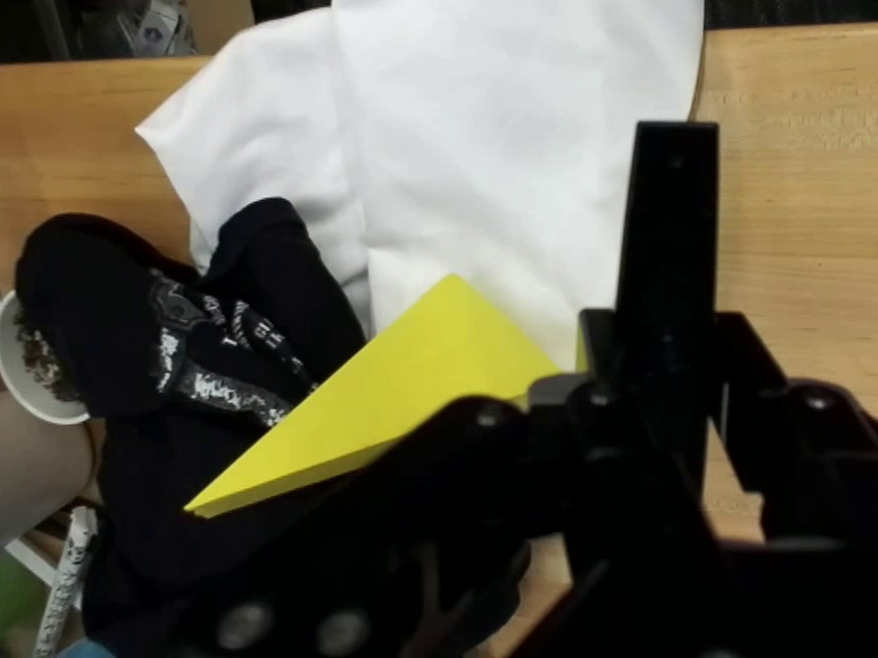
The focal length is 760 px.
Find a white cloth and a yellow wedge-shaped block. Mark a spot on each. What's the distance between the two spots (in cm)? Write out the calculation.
White cloth: pixel (428, 107), depth ≈ 36.5 cm
Yellow wedge-shaped block: pixel (451, 353), depth ≈ 34.2 cm
Difference in the image plane ≈ 11.7 cm
Depth difference = 36.5 - 34.2 = 2.3 cm
Straight-line distance = sqrt(difference in the image plane^2 + depth difference^2) = sqrt(11.7^2 + 2.3^2) = 11.9 cm
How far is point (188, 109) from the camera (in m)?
0.378
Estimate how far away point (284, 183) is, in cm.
39.7
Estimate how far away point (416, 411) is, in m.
0.328
